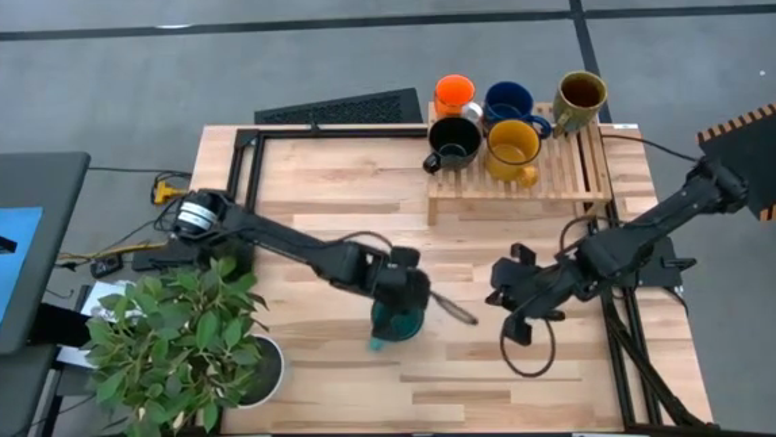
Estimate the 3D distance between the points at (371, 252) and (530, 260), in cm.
29.8
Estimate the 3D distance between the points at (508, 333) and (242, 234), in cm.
44.9
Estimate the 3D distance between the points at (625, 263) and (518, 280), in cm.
16.7
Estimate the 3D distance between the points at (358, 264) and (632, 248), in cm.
42.0
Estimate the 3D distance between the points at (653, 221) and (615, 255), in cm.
7.9
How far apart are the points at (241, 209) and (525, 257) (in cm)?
49.6
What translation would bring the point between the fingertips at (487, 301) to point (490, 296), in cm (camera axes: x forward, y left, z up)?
-1.2, -0.3, 1.1
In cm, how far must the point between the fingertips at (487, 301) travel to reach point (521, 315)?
10.4
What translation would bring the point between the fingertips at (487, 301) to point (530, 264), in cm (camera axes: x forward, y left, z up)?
-3.6, -7.4, 7.6
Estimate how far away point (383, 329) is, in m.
0.81
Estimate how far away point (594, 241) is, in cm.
64.9
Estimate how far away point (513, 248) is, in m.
0.80
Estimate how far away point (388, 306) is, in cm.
83.4
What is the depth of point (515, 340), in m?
0.71
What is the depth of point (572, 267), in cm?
64.9
